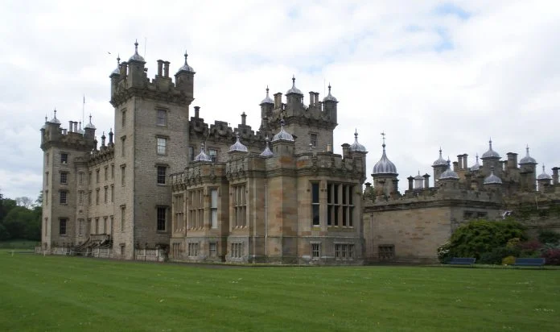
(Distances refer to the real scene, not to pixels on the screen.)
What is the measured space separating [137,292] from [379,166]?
139 ft

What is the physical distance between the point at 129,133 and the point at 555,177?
117 feet

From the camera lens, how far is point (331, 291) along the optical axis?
17094mm

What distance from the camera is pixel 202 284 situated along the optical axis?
1930 cm

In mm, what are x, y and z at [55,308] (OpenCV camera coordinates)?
(-5344, 3375, 14000)

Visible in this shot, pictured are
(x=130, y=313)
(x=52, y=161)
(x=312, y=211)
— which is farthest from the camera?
(x=52, y=161)

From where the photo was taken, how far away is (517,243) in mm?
34000

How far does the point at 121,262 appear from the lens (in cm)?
3747

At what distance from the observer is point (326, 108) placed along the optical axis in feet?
181

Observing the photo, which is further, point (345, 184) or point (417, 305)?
point (345, 184)

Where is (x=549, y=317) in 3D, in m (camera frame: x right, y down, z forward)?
(5.57, 3.13, 12.16)

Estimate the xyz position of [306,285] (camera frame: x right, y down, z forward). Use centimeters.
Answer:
(83, 379, 1867)

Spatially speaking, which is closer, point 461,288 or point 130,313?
point 130,313

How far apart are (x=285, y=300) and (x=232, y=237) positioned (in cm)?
2347

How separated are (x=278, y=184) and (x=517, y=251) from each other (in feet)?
46.5

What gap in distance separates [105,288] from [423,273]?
41.9 ft

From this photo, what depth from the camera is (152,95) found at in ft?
160

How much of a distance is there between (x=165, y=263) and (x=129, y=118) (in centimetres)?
1707

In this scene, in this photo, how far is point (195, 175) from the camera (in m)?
42.1

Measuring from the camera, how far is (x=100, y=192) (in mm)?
57562

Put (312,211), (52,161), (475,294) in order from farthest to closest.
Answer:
(52,161)
(312,211)
(475,294)

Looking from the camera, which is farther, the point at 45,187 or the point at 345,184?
the point at 45,187

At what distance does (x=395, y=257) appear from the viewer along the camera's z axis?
146ft
